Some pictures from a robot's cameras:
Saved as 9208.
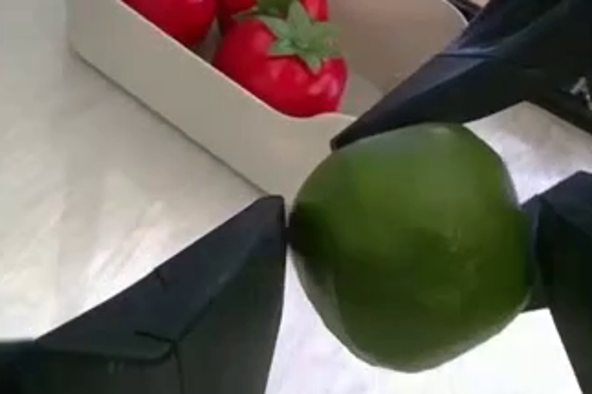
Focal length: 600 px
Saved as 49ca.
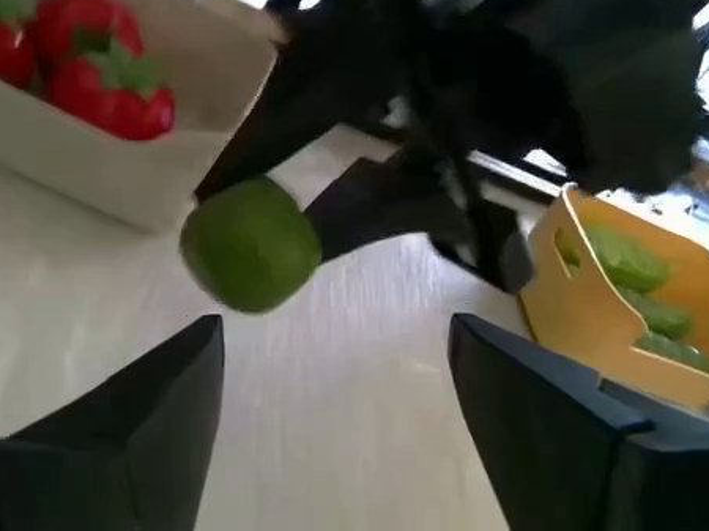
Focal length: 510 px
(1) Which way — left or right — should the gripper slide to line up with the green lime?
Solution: left
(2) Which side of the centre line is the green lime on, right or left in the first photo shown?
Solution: right
